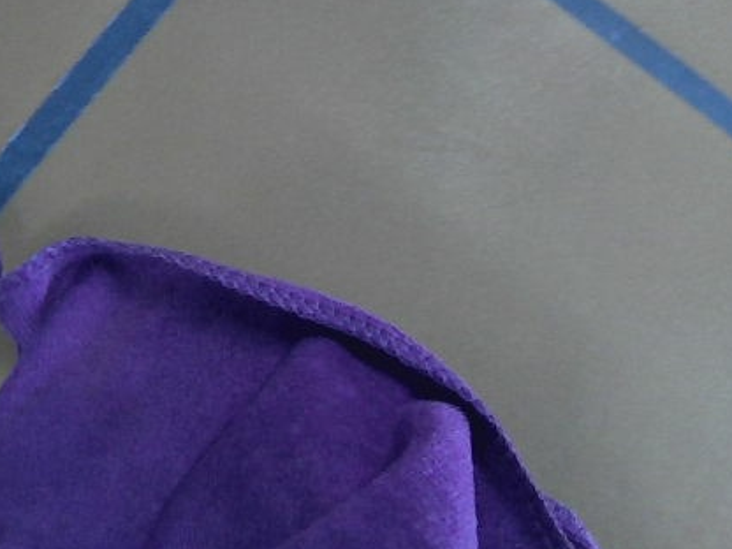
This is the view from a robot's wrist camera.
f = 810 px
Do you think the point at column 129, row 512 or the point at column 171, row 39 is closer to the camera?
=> The point at column 129, row 512.
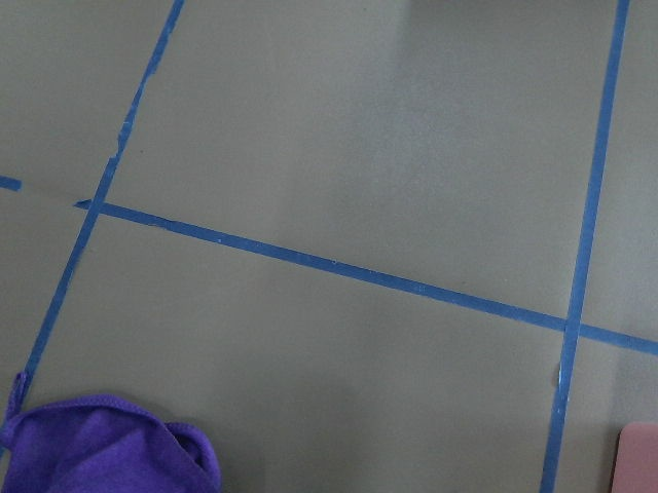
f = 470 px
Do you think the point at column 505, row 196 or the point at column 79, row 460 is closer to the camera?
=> The point at column 79, row 460.
